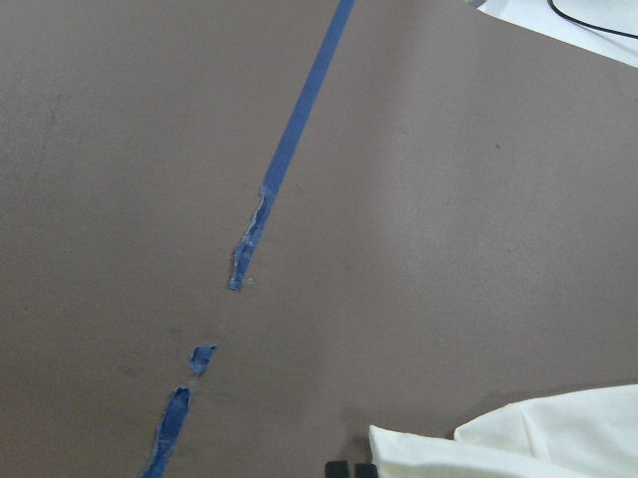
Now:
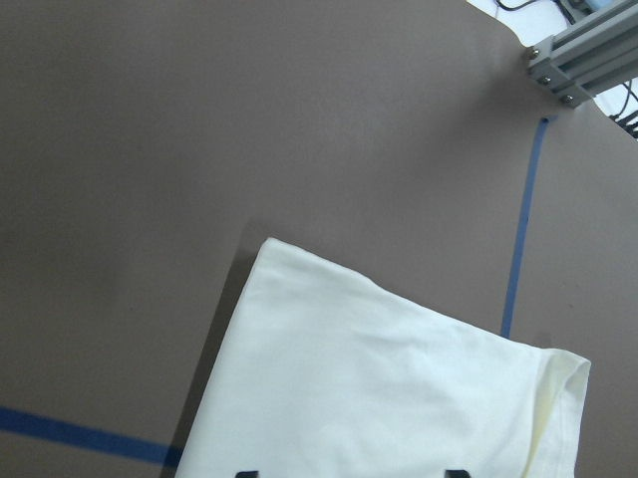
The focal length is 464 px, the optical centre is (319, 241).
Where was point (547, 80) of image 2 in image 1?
out of view
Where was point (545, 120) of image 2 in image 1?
out of view
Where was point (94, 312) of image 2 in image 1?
out of view
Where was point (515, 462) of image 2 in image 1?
out of view
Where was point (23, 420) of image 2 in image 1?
out of view
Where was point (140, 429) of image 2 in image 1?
out of view
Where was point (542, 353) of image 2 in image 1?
out of view
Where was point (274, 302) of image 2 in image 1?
out of view
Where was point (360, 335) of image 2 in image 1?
out of view
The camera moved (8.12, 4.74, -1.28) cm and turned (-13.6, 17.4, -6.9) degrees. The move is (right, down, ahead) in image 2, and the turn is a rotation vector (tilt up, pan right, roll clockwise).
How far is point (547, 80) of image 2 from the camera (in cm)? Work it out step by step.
Same point in image 1: out of view, so can't triangulate
Depth by eye ≈ 41.7 cm
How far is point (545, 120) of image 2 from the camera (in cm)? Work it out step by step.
Same point in image 1: out of view, so can't triangulate
Depth by eye ≈ 42.3 cm
